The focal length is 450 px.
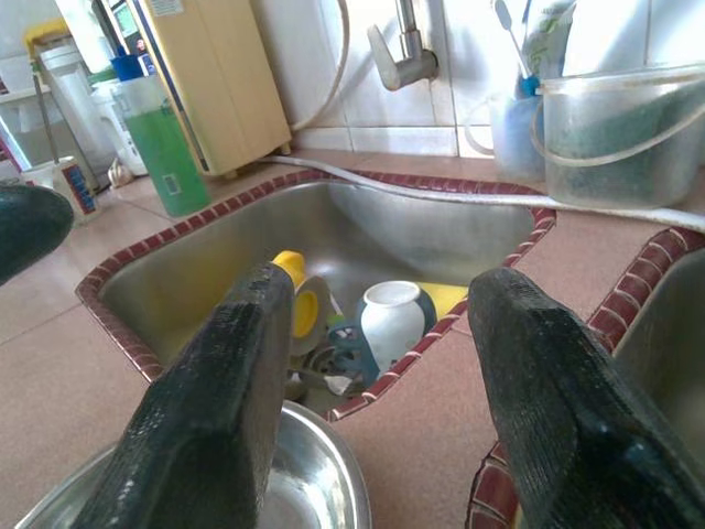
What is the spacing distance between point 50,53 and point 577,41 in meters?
0.929

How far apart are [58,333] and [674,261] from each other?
0.476m

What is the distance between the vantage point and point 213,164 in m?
0.628

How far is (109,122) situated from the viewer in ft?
2.760

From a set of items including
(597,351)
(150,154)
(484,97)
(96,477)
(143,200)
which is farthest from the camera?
(143,200)

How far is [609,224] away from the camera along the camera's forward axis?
318mm

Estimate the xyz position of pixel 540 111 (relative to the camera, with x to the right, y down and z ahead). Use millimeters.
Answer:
(158, -123, 370)

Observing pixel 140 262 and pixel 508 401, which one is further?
pixel 140 262

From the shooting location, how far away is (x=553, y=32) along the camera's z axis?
1.101ft

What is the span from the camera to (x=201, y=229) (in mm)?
571

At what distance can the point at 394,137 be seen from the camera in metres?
0.595

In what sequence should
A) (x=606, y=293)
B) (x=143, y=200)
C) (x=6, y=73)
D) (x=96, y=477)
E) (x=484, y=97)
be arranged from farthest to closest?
(x=6, y=73) → (x=143, y=200) → (x=484, y=97) → (x=606, y=293) → (x=96, y=477)

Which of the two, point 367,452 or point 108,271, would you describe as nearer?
point 367,452

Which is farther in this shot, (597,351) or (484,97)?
(484,97)

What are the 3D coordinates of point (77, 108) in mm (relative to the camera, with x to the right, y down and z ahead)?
(-541, -296, 869)

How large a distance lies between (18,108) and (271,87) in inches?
18.44

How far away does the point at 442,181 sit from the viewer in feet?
1.562

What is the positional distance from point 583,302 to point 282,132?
56.5 centimetres

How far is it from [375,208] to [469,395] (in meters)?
0.364

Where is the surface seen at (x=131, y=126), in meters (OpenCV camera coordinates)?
(-0.266, -0.160, 0.533)

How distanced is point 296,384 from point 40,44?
0.869 meters

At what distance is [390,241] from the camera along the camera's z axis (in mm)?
565

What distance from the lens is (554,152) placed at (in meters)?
0.329
